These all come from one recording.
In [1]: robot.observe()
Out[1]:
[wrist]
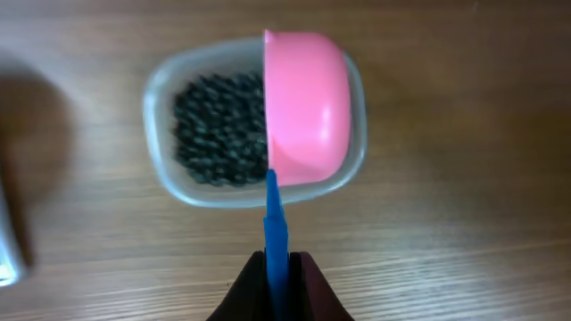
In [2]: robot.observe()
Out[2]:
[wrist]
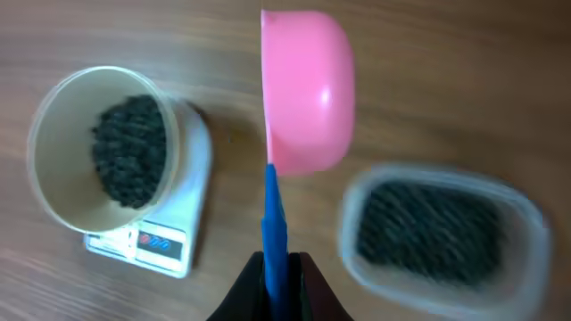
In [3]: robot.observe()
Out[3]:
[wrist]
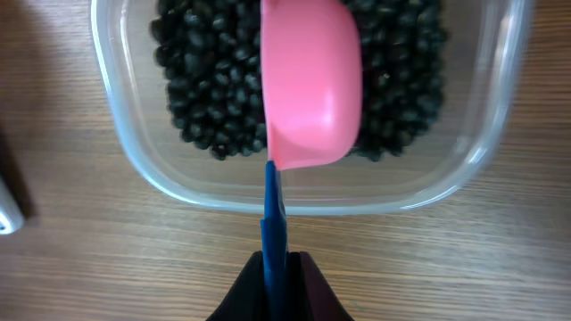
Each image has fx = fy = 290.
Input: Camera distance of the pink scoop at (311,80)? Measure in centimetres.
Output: 12.3 cm
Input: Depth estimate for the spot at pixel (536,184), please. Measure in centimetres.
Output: 18.6 cm
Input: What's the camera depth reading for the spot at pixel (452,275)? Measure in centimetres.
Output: 22.2 cm
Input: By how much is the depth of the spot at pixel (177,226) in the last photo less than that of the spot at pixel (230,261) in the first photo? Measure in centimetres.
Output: 6.3 cm
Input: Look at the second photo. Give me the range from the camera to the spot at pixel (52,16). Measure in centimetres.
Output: 42.9 cm
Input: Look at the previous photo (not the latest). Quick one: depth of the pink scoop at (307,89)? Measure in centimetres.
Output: 12.6 cm
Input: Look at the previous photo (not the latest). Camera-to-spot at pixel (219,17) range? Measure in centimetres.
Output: 37.7 cm
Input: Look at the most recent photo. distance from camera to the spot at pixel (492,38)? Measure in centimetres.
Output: 16.0 cm
